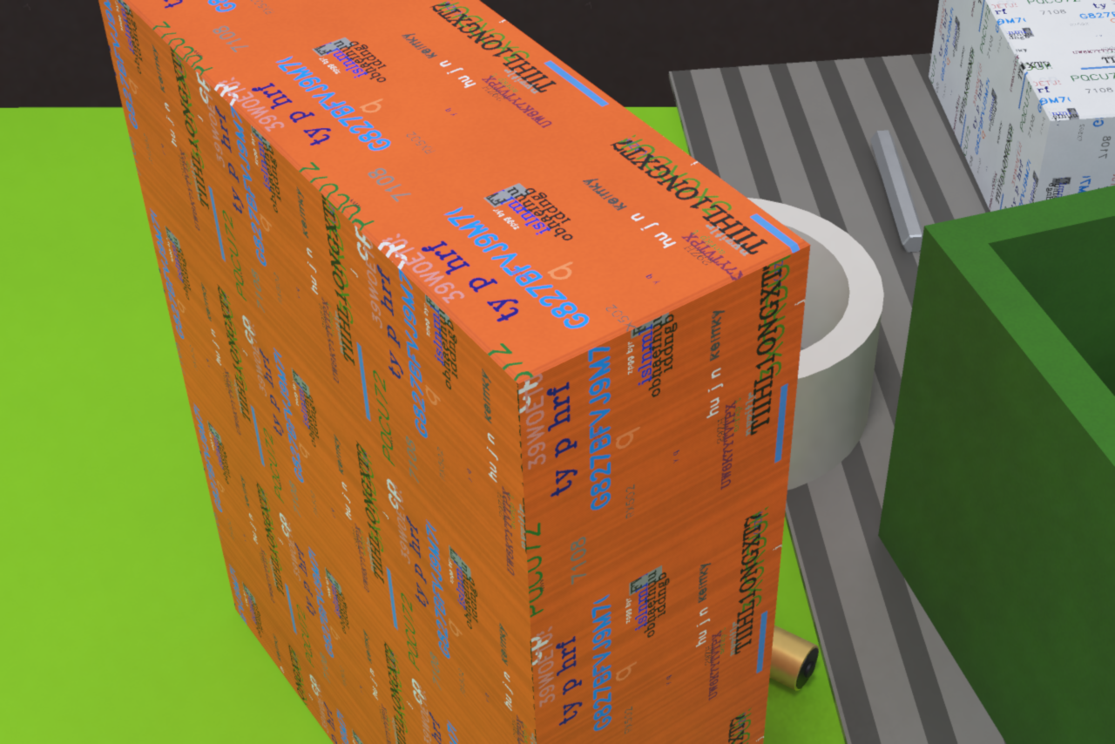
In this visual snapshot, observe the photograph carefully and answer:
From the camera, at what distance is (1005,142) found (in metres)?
0.632

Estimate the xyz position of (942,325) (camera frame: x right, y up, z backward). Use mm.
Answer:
(103, 12, -456)

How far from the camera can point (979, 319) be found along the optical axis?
1.425ft

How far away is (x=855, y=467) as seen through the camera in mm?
556

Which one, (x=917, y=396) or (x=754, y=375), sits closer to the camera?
(x=754, y=375)

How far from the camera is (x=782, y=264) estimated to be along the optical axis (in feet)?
0.970

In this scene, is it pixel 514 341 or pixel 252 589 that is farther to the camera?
pixel 252 589

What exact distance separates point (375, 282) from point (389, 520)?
0.068 m

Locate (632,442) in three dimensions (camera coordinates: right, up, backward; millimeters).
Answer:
(13, -12, -299)

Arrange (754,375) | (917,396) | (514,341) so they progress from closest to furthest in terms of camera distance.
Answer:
1. (514,341)
2. (754,375)
3. (917,396)

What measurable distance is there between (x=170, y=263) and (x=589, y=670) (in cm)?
16.0

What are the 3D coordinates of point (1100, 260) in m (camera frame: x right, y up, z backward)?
(0.147, 0.030, -0.465)

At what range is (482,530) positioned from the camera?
31.3cm

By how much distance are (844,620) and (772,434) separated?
200mm

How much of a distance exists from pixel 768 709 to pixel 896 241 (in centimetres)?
22.5

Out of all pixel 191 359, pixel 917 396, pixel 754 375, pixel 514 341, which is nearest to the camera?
pixel 514 341

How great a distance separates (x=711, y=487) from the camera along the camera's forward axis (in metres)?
0.321

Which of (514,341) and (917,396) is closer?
(514,341)

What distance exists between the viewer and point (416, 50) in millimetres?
347

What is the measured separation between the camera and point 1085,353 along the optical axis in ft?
1.601

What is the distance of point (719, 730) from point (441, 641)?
0.218 feet

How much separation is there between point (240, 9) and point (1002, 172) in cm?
36.2

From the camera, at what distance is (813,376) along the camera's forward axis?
52.0 centimetres
